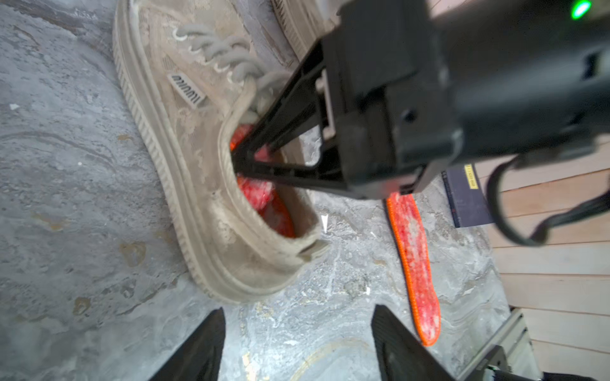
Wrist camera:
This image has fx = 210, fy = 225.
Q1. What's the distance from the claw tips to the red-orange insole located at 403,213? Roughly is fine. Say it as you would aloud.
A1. Two hundred sixty-three millimetres.

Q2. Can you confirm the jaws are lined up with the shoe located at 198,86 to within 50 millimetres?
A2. No.

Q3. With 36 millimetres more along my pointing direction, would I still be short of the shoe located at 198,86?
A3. Yes.

